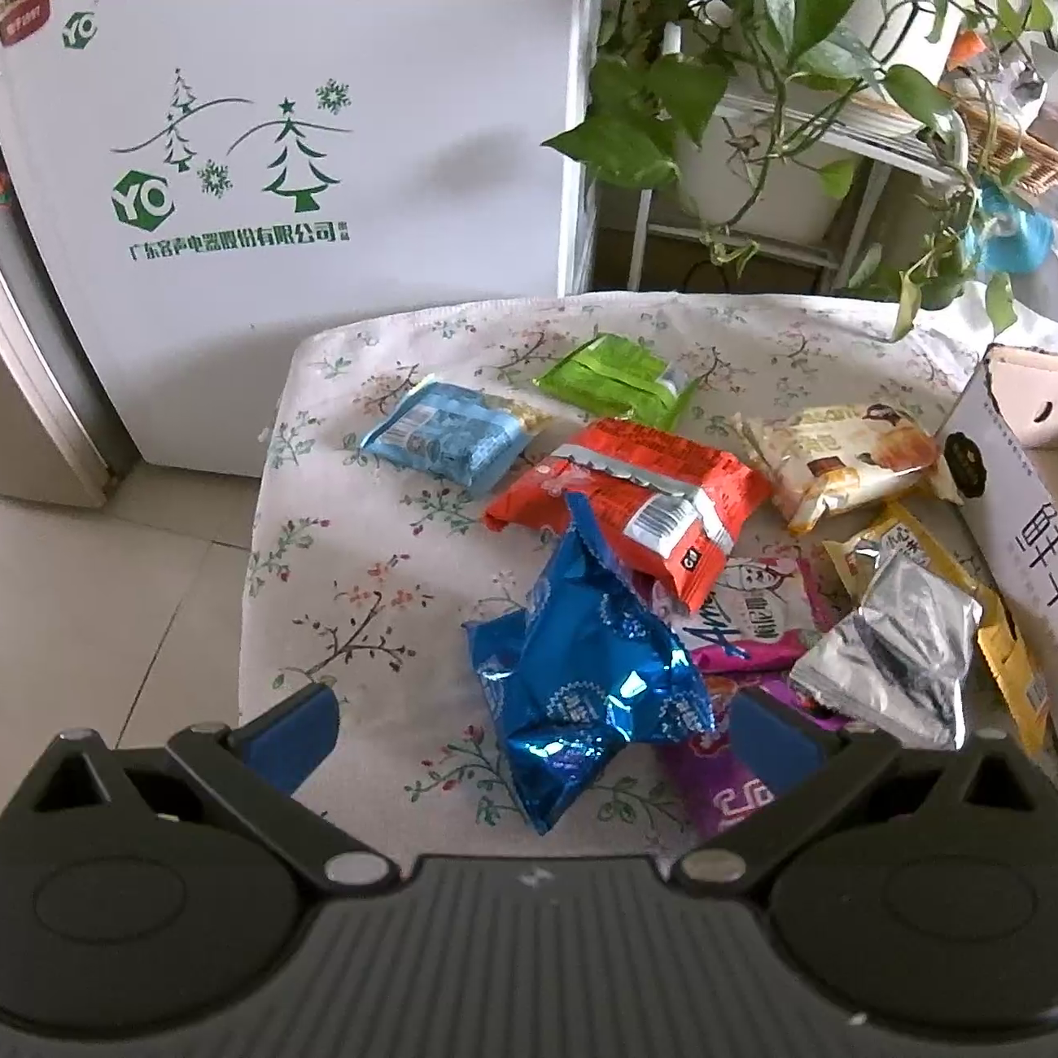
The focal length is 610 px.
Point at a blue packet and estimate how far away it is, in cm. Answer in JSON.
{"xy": [580, 674], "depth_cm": 17.9}
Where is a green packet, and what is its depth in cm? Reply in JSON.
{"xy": [612, 376], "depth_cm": 33.6}
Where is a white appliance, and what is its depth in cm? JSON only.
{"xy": [237, 177], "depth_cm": 33.5}
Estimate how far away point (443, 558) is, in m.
0.272
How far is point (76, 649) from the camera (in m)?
0.533
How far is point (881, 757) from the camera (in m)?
0.080
